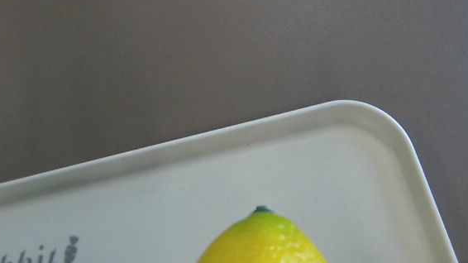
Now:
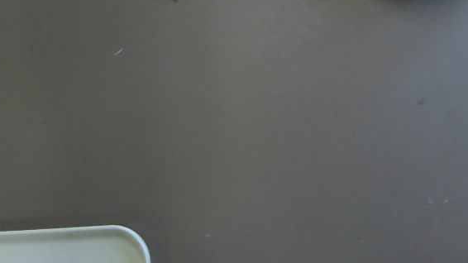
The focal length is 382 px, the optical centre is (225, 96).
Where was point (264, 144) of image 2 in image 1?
out of view
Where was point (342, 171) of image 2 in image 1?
out of view
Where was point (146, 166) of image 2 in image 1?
[359, 22]
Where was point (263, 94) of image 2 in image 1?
out of view
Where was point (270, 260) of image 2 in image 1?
out of view
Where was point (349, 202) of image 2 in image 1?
out of view
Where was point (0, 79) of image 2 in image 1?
out of view
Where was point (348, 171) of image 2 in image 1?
out of view
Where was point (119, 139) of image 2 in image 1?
out of view
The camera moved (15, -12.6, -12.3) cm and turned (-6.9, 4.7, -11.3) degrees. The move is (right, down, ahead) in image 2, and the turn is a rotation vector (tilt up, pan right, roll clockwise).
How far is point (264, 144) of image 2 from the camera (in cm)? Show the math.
In image 1: out of view, so can't triangulate
Depth ≈ 36.8 cm
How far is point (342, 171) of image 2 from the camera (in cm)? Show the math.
In image 1: out of view, so can't triangulate
Depth ≈ 36.3 cm
